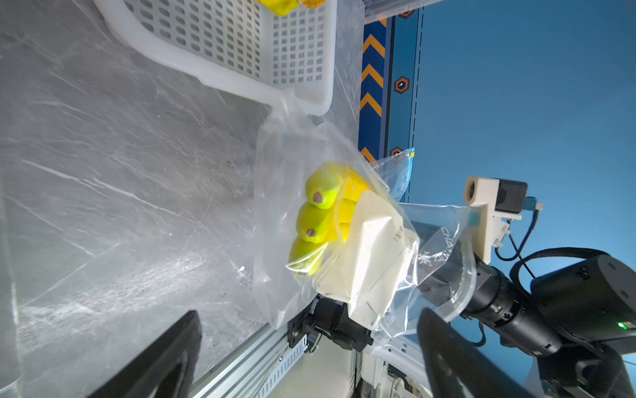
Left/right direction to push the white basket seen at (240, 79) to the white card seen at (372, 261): right.
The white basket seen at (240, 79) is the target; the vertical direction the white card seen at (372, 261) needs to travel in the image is up.
